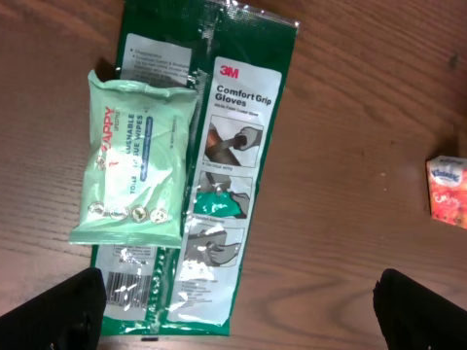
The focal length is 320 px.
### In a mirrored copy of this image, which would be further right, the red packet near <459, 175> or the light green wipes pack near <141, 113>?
the light green wipes pack

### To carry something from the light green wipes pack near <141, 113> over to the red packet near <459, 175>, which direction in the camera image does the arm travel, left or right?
right

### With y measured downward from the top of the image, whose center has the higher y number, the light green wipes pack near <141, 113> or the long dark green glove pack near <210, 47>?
the light green wipes pack

